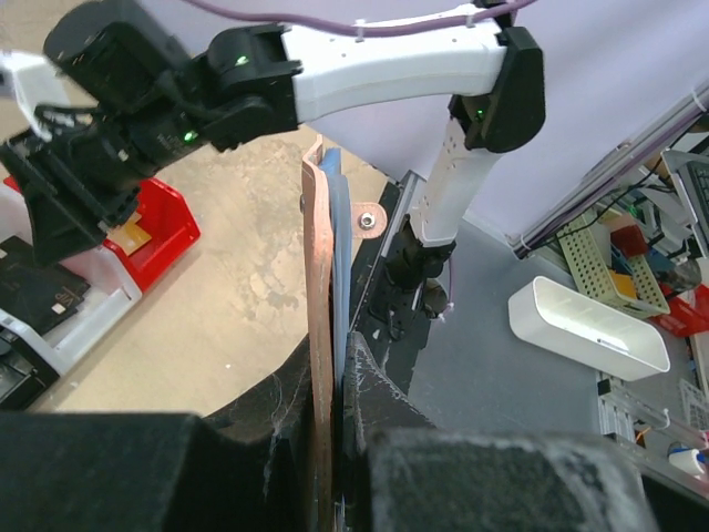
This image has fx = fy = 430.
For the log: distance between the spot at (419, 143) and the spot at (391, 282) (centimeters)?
33.8
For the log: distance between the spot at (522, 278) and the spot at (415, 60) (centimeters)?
68.6
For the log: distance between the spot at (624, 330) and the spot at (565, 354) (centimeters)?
16.8
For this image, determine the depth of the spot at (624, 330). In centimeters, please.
89.1
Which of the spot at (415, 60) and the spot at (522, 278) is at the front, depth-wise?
spot at (415, 60)
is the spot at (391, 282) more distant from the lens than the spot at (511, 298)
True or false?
False
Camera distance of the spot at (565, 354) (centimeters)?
83.1
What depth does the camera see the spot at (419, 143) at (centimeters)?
90.0
